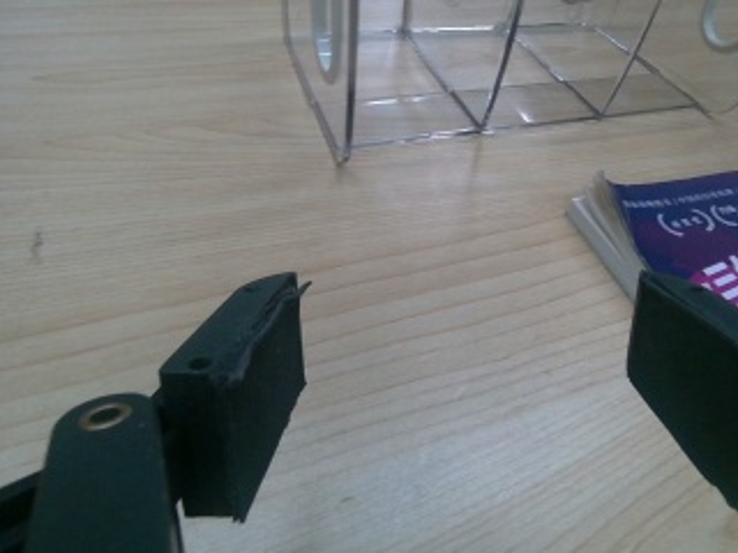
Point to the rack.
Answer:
(503,63)

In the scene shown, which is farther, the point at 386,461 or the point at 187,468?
the point at 386,461

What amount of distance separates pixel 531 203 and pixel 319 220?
98 mm

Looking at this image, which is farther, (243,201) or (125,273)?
(243,201)

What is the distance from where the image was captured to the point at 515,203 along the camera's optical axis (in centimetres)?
22.7

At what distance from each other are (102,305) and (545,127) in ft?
0.752

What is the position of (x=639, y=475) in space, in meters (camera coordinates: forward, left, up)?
(0.149, -0.085, -0.063)

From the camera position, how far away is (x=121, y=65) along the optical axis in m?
0.276

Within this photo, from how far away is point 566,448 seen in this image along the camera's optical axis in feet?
0.508

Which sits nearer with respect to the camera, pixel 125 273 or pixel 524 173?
pixel 125 273

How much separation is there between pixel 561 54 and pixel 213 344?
0.340 meters

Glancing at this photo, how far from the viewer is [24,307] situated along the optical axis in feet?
0.584

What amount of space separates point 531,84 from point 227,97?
0.586 feet

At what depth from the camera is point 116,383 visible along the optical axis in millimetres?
163

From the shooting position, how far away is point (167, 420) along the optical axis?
7.0 centimetres

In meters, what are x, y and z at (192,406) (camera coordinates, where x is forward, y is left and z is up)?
(0.068, 0.023, -0.017)

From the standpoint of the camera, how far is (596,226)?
0.682 feet

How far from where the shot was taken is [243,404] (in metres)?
0.072
